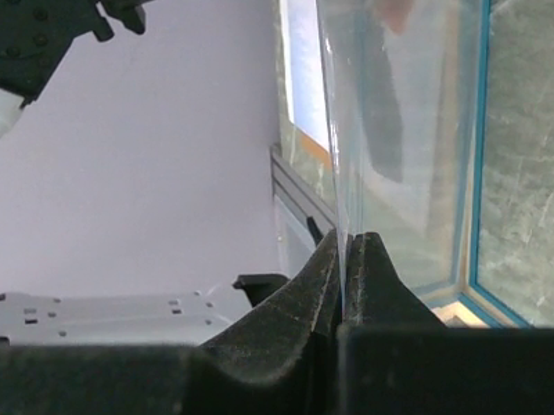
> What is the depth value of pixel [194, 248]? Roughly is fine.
34 inches
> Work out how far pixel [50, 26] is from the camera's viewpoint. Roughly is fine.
12 inches
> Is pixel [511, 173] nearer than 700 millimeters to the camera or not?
yes
